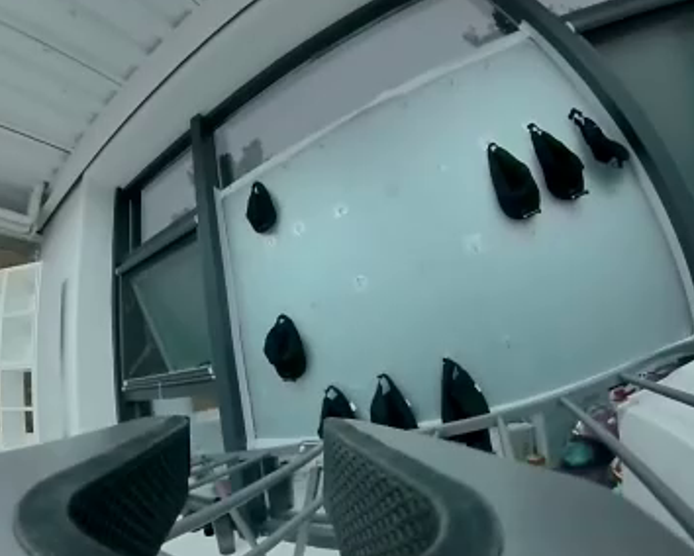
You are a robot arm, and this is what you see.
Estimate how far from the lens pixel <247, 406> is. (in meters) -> 1.151 m.
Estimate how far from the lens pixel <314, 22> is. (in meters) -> 1.238 m.
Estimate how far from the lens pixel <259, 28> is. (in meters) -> 1.167 m.
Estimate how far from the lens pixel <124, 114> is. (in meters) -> 1.319 m.
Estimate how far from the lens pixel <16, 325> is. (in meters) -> 1.033 m.
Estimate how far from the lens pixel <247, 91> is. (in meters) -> 1.440 m.
